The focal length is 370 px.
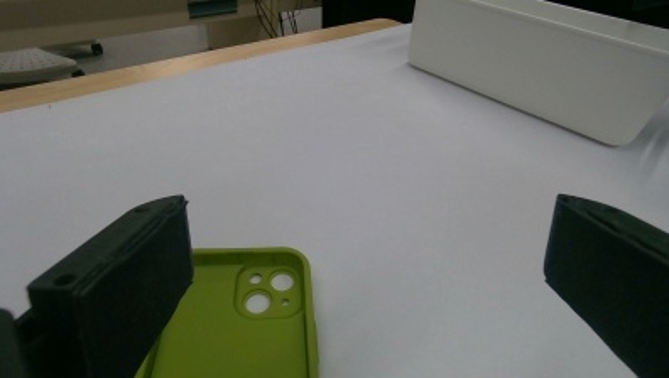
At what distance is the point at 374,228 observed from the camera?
0.24 meters

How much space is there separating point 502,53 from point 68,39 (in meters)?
1.37

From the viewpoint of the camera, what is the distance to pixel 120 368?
0.06 m

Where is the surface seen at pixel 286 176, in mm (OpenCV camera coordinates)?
(-36, -10, 277)

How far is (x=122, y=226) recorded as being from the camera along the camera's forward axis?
71 millimetres

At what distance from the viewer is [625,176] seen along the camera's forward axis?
1.056 feet

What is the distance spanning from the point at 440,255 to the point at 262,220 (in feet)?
0.38

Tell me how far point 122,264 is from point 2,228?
0.716 feet

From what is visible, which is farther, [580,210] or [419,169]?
[419,169]

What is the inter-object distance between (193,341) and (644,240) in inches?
6.78

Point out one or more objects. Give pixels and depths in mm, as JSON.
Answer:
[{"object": "case", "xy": [244, 329], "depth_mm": 178}]

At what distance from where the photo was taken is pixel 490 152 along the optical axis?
33.1 cm

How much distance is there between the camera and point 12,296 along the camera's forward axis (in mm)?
180

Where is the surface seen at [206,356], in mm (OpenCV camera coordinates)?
(-58, 77, 166)

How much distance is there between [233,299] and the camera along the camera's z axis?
0.19 meters

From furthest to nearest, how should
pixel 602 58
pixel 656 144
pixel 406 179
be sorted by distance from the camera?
pixel 656 144 > pixel 602 58 > pixel 406 179

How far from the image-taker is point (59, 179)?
249 mm

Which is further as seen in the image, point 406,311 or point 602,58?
point 602,58
